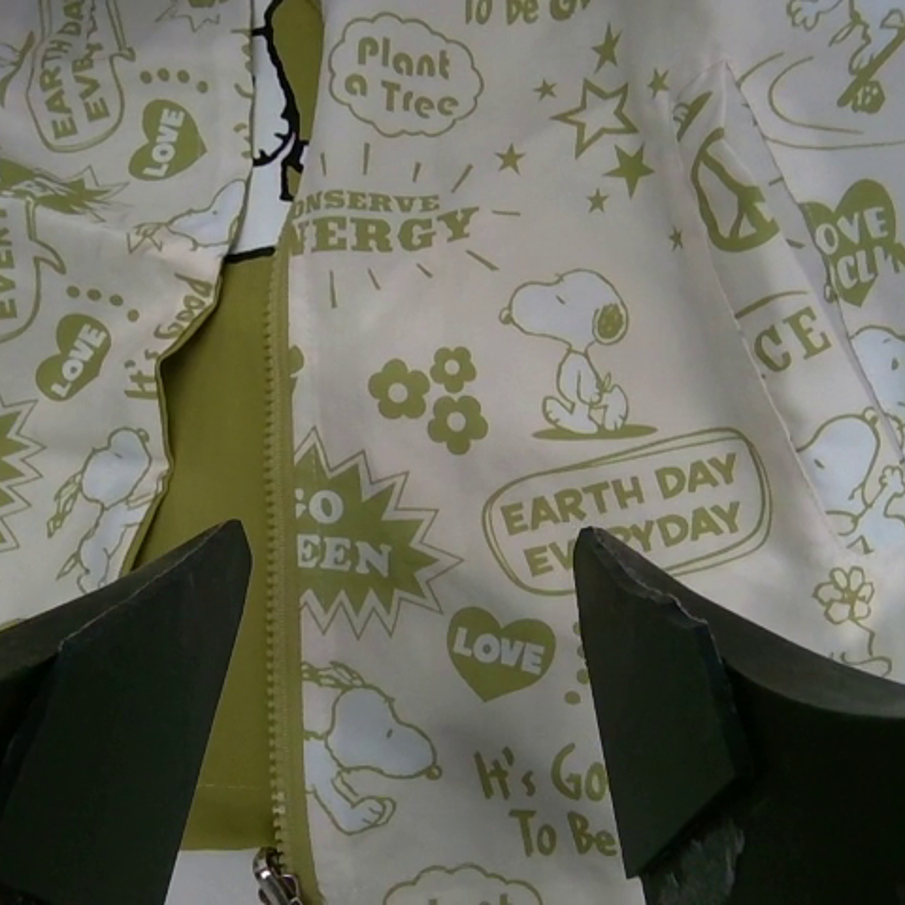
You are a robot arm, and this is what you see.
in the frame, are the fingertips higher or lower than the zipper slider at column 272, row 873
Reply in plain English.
In the frame, the fingertips appear higher than the zipper slider at column 272, row 873.
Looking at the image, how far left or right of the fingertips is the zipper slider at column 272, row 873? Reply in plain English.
The left/right gap between the gripper fingers and the zipper slider at column 272, row 873 measures 4.0 centimetres to the left.
